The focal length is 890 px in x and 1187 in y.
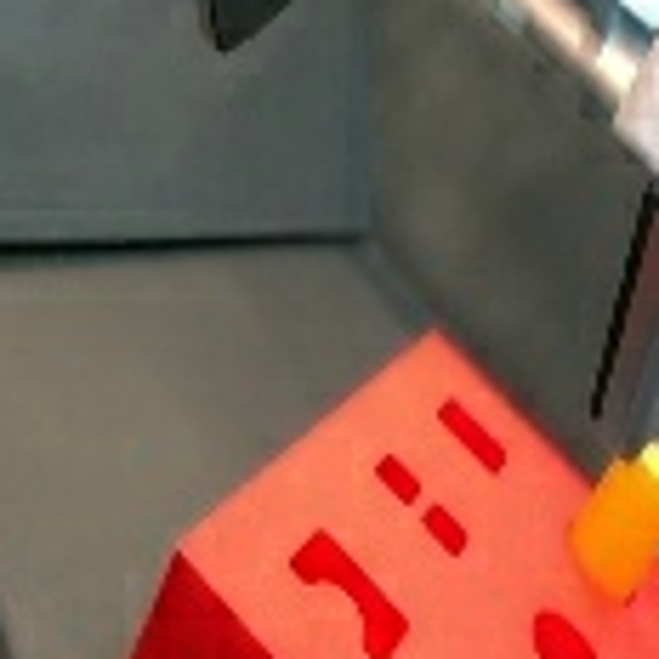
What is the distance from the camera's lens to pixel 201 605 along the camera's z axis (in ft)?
0.924

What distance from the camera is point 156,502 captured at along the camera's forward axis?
365 millimetres

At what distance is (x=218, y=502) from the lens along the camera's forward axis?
38.5cm

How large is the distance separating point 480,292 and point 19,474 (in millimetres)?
344

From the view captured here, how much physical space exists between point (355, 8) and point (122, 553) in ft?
1.332

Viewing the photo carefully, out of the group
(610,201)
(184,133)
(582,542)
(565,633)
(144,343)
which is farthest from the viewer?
(610,201)

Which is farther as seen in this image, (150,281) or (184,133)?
(184,133)

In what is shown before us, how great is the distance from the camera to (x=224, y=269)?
0.512 meters

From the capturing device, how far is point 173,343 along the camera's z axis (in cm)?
44.1

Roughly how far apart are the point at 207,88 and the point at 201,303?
10.8 centimetres

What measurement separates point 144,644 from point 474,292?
356 millimetres

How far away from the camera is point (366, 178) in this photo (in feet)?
2.108

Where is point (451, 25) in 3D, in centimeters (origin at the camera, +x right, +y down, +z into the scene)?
(8.7, -16.1, 62.3)

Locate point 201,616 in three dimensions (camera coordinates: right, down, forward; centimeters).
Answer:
(-4.0, 6.8, 28.3)

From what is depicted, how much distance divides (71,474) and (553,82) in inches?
15.03

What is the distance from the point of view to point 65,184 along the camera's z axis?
17.38 inches

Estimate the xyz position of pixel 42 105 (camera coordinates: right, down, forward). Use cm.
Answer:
(-13.7, -8.1, 43.5)

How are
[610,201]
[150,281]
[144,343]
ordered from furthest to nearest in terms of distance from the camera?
[610,201]
[150,281]
[144,343]

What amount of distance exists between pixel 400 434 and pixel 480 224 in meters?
0.237

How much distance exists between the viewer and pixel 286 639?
0.915 feet

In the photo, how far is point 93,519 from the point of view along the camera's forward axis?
343 millimetres

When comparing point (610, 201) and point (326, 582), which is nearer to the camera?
point (326, 582)
